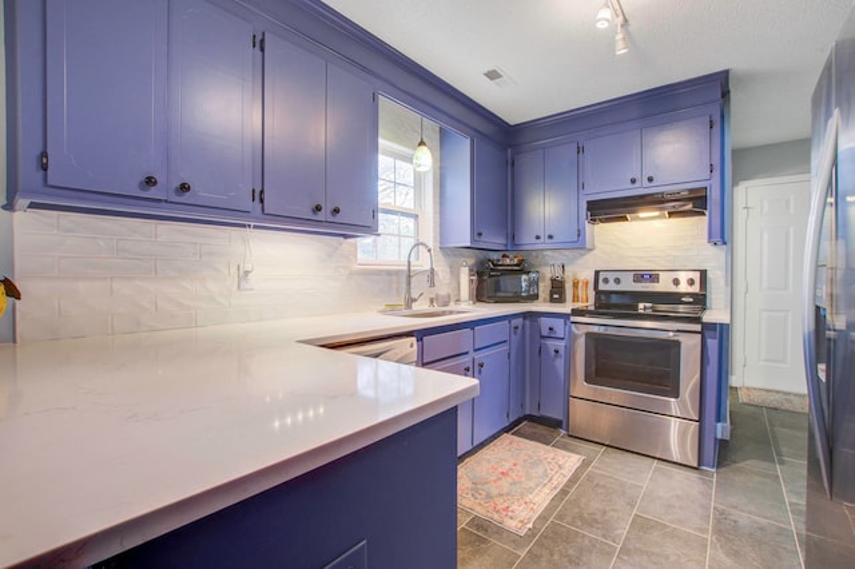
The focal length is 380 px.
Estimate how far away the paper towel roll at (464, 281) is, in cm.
331.2
